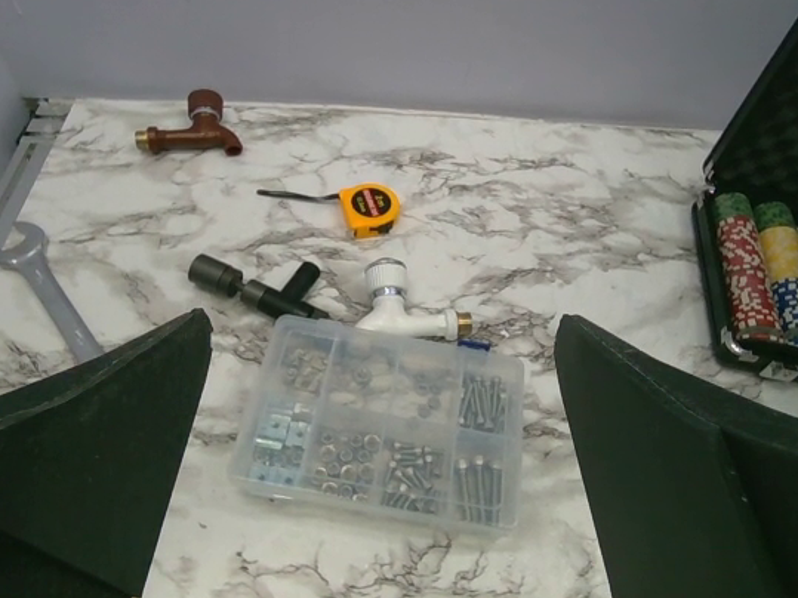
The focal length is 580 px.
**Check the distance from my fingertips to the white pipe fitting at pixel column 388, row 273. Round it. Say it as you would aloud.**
thirty-six centimetres

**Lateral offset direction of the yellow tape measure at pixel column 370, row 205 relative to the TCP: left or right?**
left

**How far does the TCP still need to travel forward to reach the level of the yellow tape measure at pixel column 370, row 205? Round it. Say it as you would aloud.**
thirty-three centimetres

